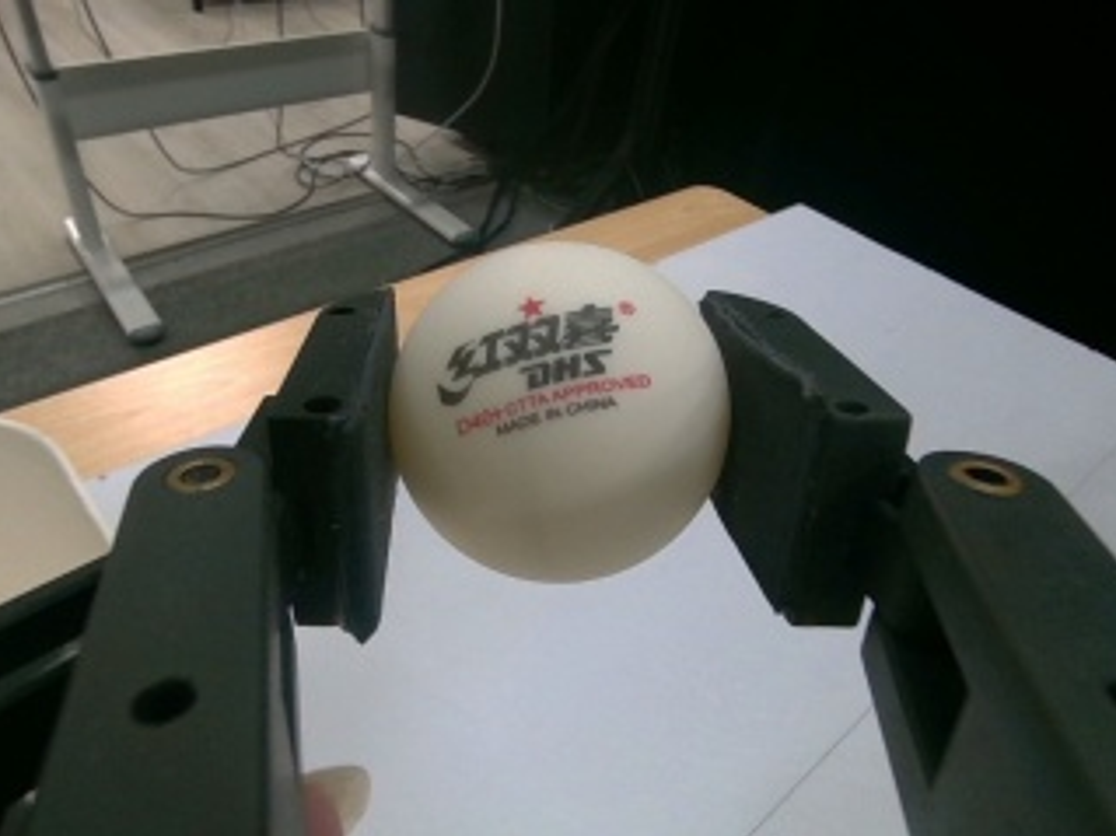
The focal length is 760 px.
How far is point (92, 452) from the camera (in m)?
0.395
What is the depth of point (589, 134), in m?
1.832
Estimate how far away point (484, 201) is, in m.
2.082
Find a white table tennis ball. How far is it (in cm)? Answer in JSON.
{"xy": [558, 379], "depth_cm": 9.2}
